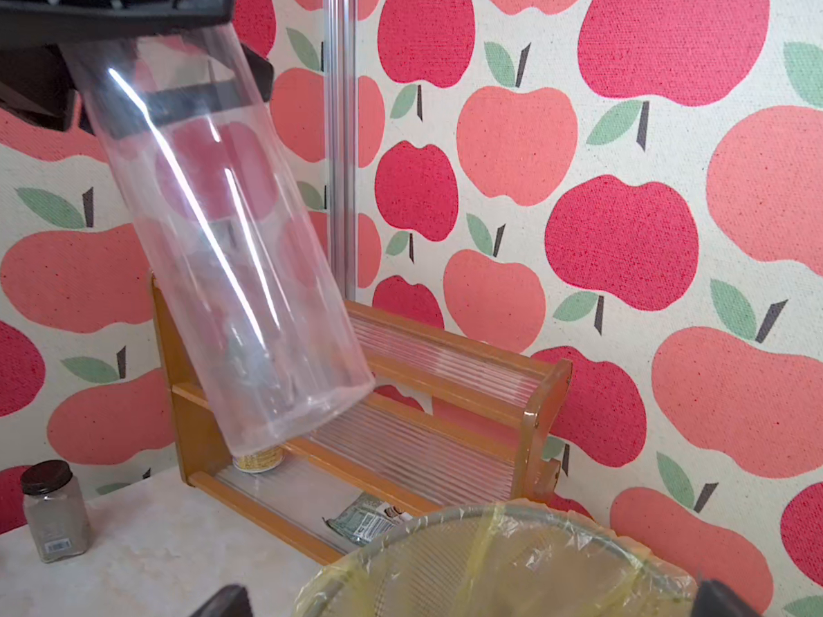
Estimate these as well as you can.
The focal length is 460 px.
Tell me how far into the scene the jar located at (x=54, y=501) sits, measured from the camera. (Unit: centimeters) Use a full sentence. The depth of the jar located at (x=54, y=501) is 52.1 centimeters.
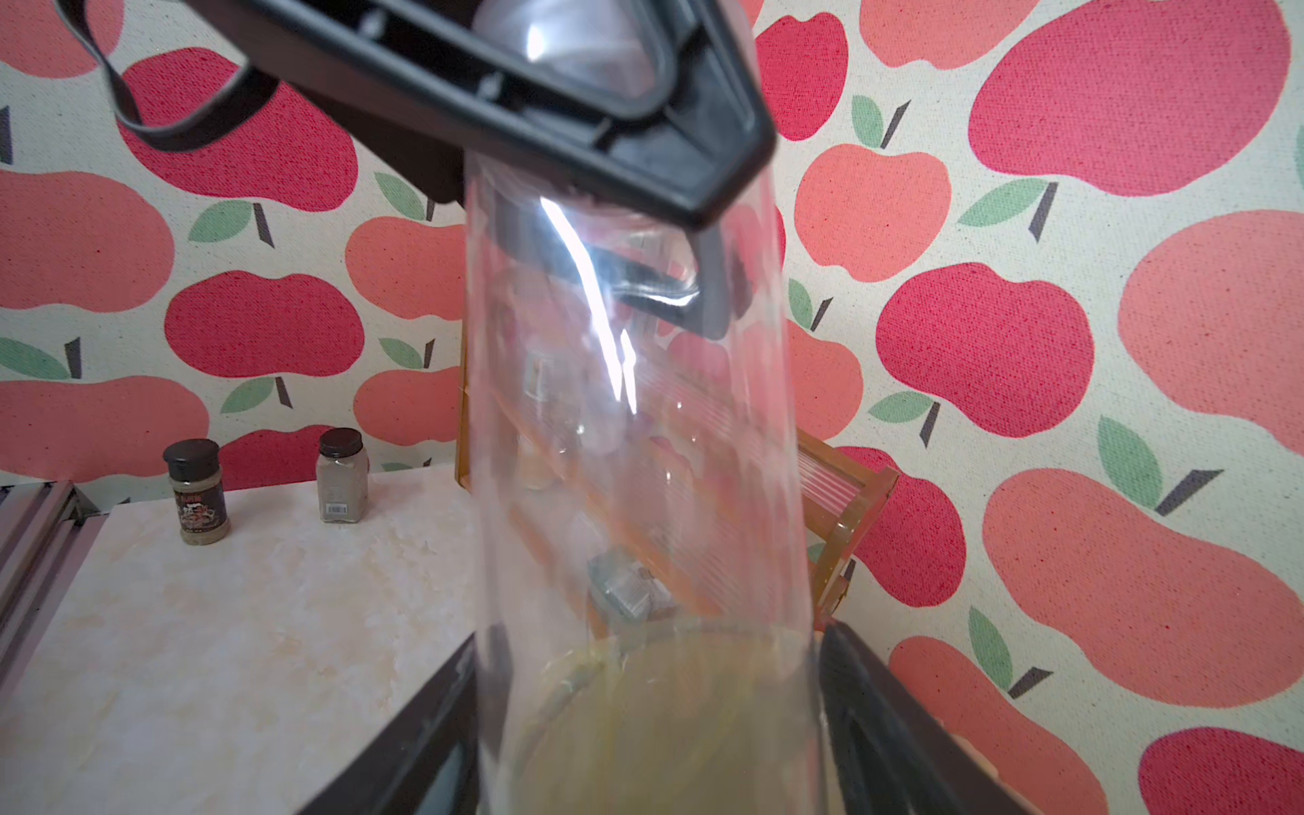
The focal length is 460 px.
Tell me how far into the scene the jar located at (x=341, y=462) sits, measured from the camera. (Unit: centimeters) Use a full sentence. The depth of the jar located at (x=341, y=462) is 53.6 centimeters.
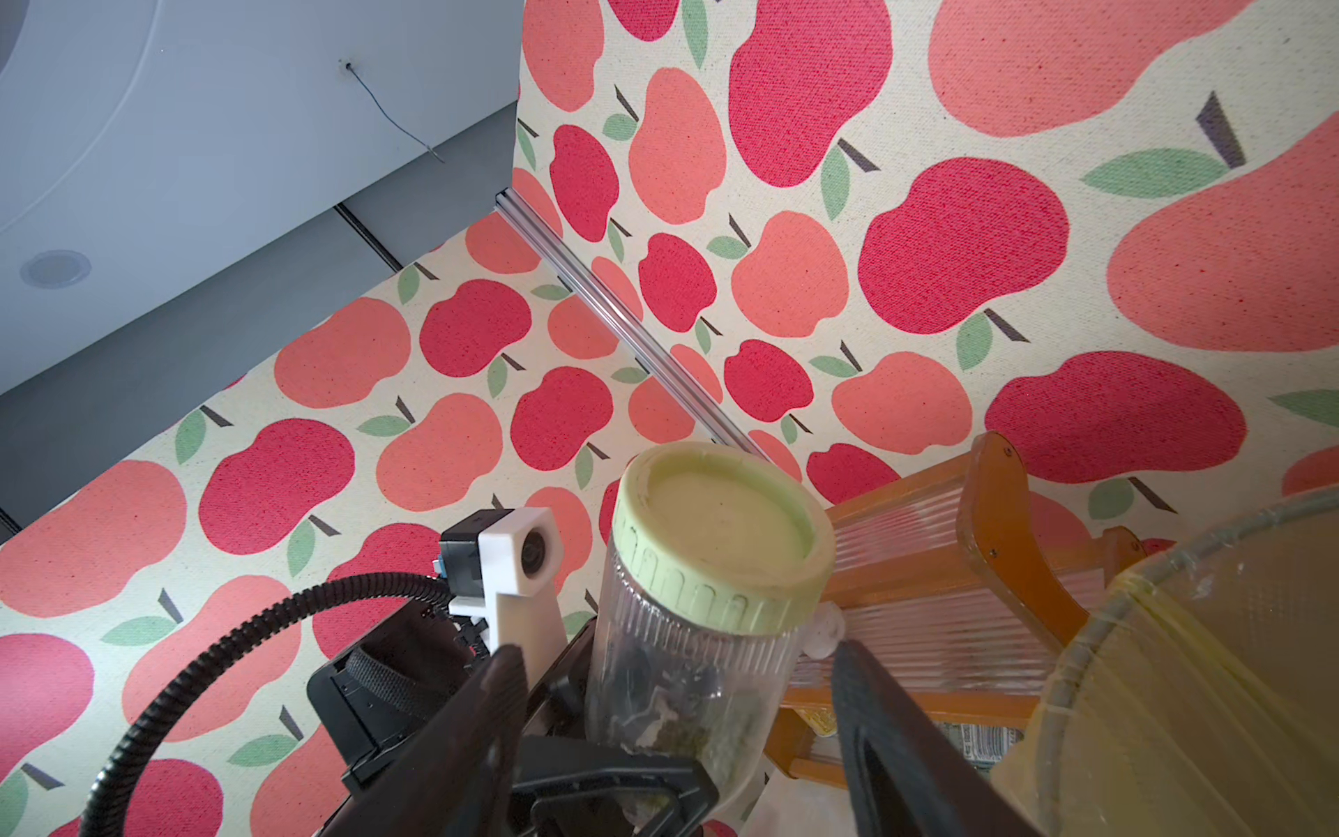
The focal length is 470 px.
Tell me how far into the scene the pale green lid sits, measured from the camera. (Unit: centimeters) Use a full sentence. The depth of the pale green lid is 15.7 centimeters.
